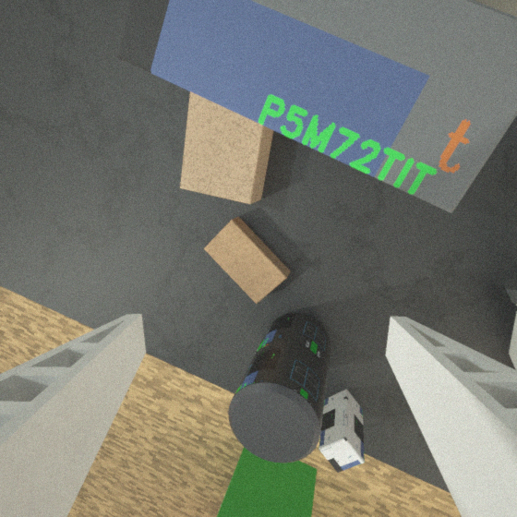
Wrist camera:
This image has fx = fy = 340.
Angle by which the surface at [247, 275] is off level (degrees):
0
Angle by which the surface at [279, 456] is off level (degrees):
0
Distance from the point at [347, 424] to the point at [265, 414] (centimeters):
11.0
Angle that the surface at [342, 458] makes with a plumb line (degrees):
90
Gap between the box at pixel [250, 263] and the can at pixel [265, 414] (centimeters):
2.6
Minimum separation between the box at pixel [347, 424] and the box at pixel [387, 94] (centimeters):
21.1
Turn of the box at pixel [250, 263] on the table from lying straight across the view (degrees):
45
